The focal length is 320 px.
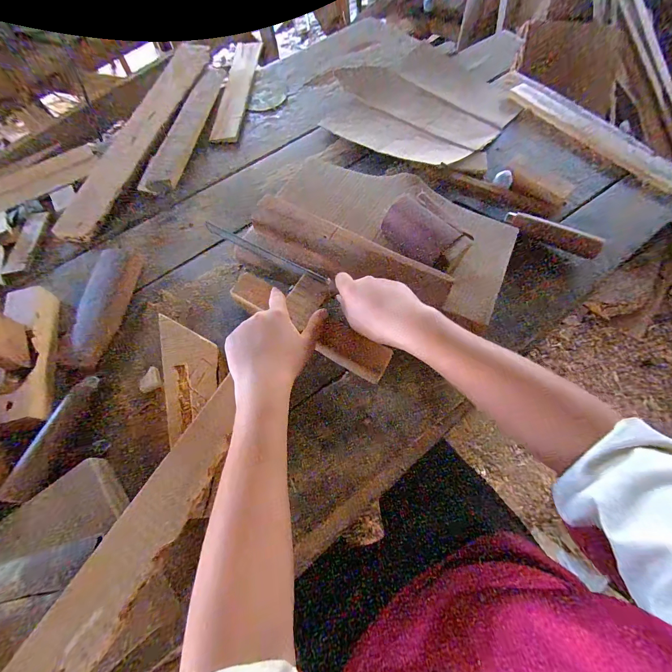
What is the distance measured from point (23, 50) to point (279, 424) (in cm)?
124.8

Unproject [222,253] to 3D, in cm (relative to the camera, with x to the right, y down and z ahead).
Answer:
(-17.5, -12.7, 48.7)

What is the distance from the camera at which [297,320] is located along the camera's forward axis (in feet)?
1.21

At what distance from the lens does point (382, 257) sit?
0.41 meters

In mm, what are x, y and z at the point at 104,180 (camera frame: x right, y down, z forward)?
(-400, -270, 546)

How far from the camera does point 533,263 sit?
499 mm

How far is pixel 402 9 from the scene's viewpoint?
160.6 centimetres

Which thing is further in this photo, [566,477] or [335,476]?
[335,476]

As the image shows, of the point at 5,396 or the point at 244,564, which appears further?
the point at 5,396

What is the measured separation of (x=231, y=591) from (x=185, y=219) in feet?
1.67

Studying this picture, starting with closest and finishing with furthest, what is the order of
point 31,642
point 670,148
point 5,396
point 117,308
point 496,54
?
1. point 31,642
2. point 5,396
3. point 117,308
4. point 496,54
5. point 670,148

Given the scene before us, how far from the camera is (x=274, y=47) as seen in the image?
75.6cm

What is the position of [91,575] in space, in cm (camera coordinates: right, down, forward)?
(-19.3, 18.9, 24.9)

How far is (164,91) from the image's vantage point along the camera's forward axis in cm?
67.6

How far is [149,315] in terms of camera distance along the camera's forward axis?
0.44 metres

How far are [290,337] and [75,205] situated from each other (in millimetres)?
488

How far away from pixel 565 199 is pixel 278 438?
0.59 m

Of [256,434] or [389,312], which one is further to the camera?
[389,312]

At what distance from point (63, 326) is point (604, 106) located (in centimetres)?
169.4

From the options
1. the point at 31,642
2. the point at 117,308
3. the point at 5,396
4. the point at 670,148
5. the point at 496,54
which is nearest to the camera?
the point at 31,642

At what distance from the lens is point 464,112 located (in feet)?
2.10

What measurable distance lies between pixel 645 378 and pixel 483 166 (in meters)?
0.97

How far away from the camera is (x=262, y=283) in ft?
1.37
